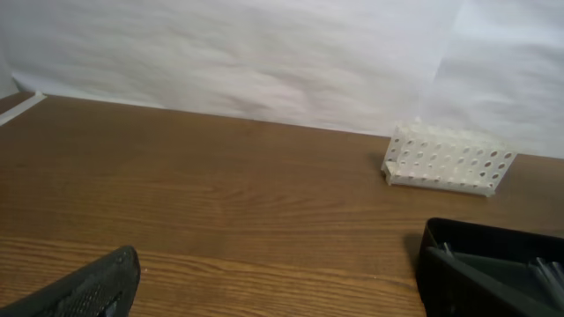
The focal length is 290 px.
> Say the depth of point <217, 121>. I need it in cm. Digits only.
61.8
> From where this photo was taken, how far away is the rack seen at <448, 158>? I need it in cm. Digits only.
45.2
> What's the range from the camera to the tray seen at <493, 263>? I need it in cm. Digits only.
34.2
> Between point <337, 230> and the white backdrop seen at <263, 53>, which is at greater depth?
white backdrop seen at <263, 53>
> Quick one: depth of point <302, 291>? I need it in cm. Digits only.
28.4
